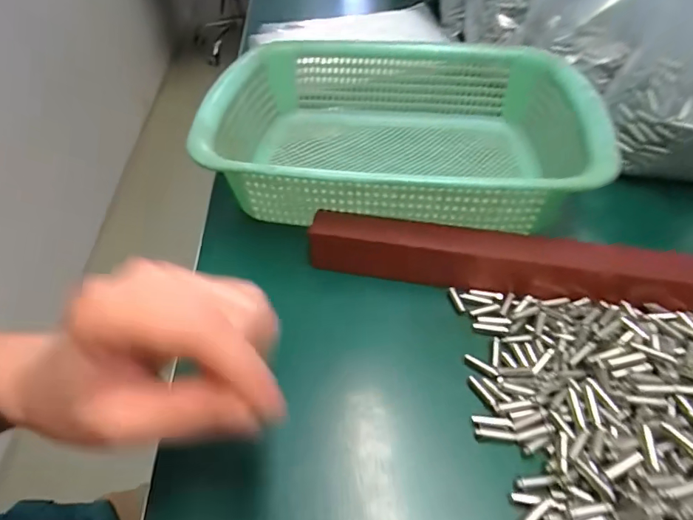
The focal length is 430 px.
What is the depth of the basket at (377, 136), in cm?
37.4
